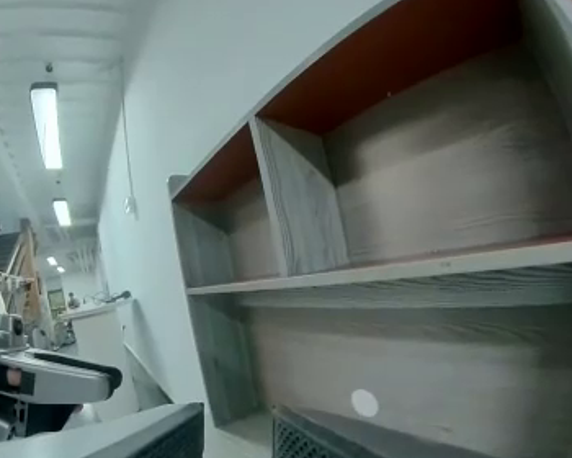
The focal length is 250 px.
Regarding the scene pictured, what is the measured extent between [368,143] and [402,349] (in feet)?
0.932

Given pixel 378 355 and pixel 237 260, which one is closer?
pixel 378 355

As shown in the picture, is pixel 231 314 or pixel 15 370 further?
pixel 231 314

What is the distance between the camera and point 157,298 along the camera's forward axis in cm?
116.5

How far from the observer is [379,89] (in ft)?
0.993

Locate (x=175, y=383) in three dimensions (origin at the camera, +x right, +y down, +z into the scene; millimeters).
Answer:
(-587, 839, 1087)

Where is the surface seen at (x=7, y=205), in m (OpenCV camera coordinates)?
(-3.903, -0.614, 2.263)

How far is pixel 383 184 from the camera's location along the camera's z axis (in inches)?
13.34

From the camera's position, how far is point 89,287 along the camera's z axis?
3368 millimetres

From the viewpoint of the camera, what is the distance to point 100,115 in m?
2.066

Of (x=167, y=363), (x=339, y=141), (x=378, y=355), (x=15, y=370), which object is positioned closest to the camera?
(x=15, y=370)

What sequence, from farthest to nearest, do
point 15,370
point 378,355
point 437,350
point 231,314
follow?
1. point 231,314
2. point 378,355
3. point 437,350
4. point 15,370

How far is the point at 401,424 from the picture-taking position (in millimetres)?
294

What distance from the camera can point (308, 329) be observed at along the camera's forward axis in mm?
431

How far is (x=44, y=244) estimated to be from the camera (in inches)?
119.35

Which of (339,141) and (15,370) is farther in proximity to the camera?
(339,141)

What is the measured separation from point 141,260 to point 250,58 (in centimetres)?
131.1

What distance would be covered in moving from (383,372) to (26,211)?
4.772 meters

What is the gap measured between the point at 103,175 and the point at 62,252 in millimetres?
2155

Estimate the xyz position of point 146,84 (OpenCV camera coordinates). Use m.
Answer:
(-0.664, -0.779, 1.100)

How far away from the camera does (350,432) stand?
0.215 ft

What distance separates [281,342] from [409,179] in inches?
14.75

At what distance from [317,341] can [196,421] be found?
37.2cm
